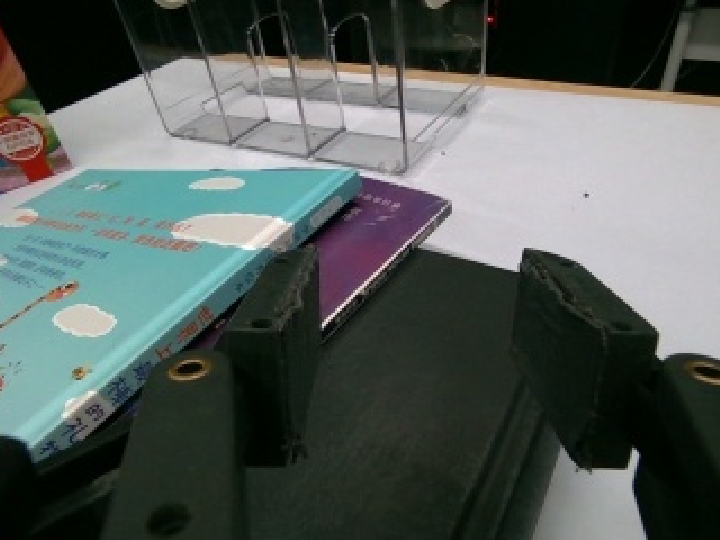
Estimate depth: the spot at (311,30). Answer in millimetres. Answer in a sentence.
Relative to the camera, the spot at (311,30) sits at a depth of 326 mm.
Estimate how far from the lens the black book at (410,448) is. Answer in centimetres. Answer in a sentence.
Along the camera's viewing axis, the black book at (410,448) is 13.6 cm out.
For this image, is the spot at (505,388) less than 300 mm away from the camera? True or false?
true
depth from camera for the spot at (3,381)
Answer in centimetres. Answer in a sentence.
The spot at (3,381) appears at a camera distance of 16.4 cm.
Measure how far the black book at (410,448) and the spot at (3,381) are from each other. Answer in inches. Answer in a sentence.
Measured in 3D, the distance from the black book at (410,448) to the spot at (3,381) is 5.3 in.
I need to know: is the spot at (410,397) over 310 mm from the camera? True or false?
false
